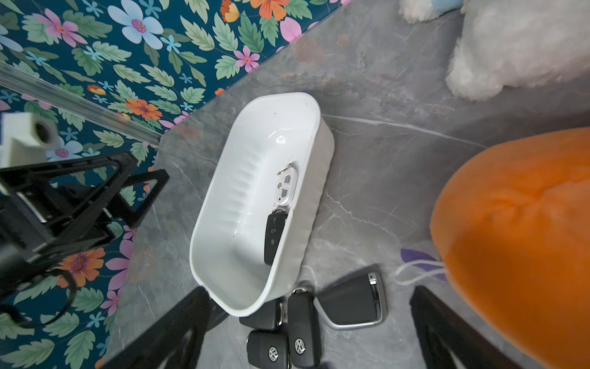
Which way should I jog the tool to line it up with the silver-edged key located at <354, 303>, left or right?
Right
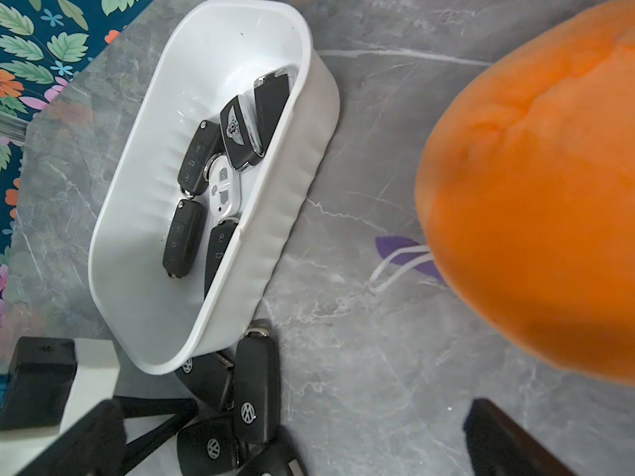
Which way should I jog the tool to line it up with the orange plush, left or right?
Right
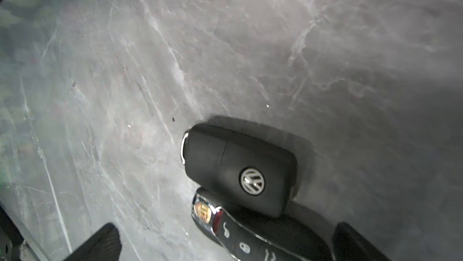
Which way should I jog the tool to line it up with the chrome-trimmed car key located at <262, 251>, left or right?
Right
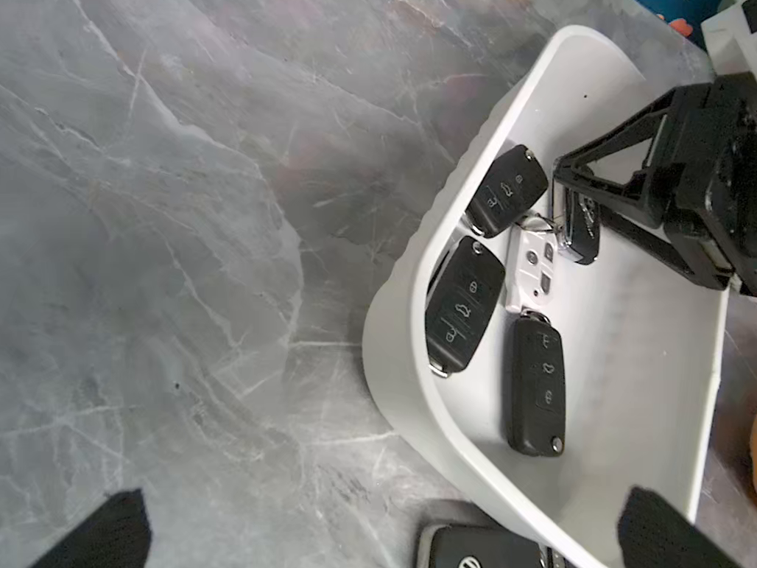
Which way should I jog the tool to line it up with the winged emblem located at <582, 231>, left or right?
Right
